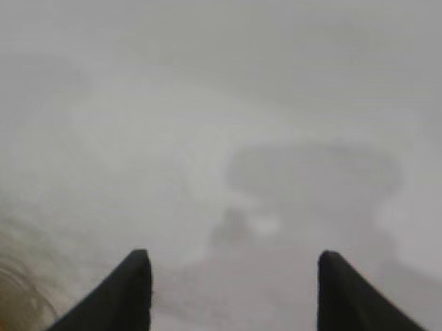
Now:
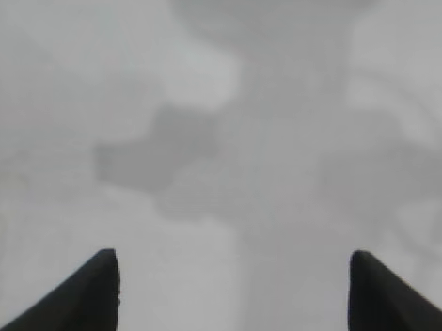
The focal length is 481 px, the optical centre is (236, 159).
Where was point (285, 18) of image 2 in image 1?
[393, 217]
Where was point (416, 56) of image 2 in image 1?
out of view
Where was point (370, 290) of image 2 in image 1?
on the gripper
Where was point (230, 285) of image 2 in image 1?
out of view
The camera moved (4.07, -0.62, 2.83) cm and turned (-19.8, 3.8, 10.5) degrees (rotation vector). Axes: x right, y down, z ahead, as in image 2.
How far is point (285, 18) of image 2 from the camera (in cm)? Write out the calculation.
In image 1: (393, 217)
Lens distortion: small
Without the rotation = (393, 217) rotated by (19.8, -3.8, -10.5) degrees = (355, 23)
Shift in x = 355 − 285 = 70 px
Pixels from centre = 355 − 236 = 119 px
Depth = (focal length × move right − pixels from centre × move ahead) ÷ shift = (481 × 4.07 − 119 × 2.83) ÷ 70 = (1957.67 − 336.77) ÷ 70 = 1620.9 ÷ 70 = 23.2 cm
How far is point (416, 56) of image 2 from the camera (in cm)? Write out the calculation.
In image 1: out of view, so can't triangulate
Estimated depth ≈ 23.5 cm
